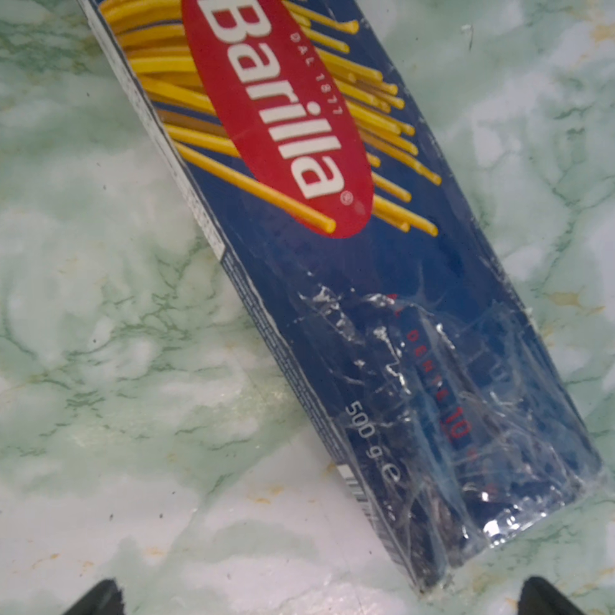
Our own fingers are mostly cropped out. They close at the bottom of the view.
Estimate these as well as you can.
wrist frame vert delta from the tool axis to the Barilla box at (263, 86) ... up: 9.9 cm
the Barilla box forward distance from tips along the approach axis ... 6.8 cm
